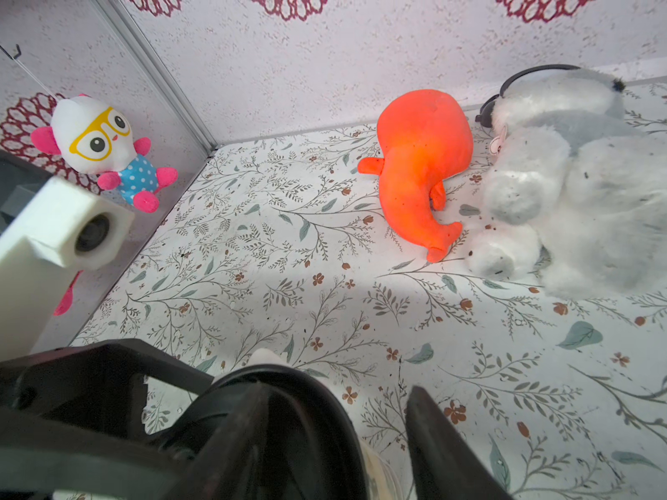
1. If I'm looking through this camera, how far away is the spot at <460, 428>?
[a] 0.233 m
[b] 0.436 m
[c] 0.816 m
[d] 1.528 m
a
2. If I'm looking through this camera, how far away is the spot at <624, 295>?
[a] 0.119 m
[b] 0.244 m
b
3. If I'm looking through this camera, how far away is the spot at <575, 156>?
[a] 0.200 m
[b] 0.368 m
a
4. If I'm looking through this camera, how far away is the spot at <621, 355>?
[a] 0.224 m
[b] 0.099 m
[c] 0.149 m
a
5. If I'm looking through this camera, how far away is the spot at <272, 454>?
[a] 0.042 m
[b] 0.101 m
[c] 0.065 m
b
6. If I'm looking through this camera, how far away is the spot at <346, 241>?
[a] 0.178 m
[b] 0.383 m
b
